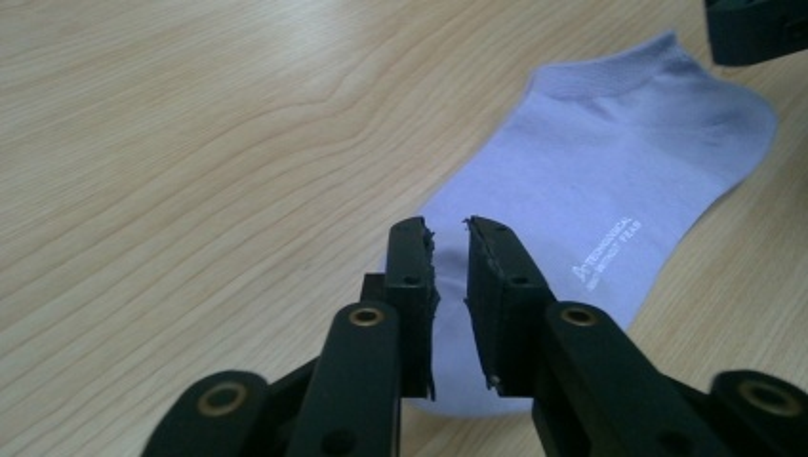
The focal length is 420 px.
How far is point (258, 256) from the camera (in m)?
0.152
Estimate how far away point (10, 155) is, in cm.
16.4
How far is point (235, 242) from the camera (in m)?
0.154
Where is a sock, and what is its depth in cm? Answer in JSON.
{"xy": [631, 138], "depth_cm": 18.5}
